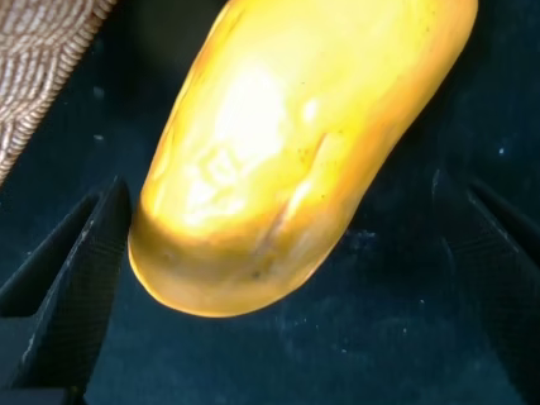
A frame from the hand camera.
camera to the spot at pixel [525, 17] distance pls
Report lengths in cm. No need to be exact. I'd estimate 11 cm.
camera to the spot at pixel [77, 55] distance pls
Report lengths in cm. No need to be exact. I'd estimate 13 cm.
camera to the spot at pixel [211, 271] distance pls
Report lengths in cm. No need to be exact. I'd estimate 10 cm.
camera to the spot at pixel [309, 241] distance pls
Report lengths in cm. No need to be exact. I'd estimate 10 cm.
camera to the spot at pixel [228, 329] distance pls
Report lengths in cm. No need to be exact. I'd estimate 18 cm.
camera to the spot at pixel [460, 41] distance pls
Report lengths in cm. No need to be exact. I'd estimate 9 cm.
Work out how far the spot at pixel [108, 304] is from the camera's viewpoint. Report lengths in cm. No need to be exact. Its depth is about 10 cm.
